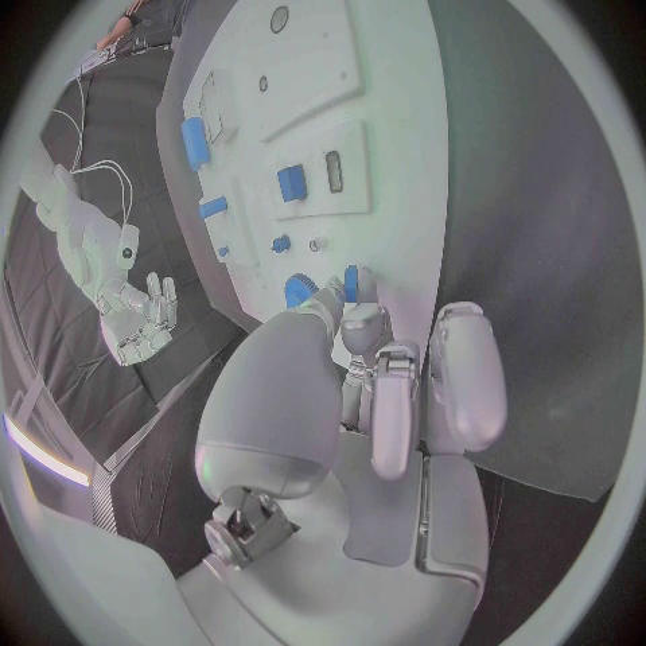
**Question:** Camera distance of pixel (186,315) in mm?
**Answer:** 1051

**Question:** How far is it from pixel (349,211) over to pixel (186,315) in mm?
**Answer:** 1347

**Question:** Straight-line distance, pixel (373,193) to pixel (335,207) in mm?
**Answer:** 31

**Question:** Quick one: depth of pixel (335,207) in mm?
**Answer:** 129

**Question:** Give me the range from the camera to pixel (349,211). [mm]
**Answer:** 125

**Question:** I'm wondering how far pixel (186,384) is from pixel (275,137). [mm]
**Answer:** 1350

